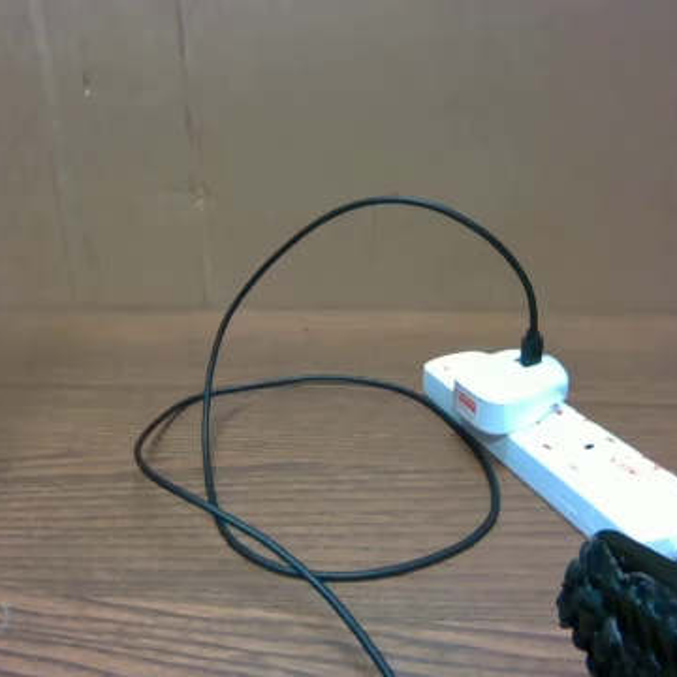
(1) Should the jaws be shifted right to match up with the power strip?
A. Yes B. No
Solution: A.
(2) Along the line the hand is pointing, how far ahead of the fingertips does the power strip lie?
A. 8 inches B. 4 inches
Solution: A.
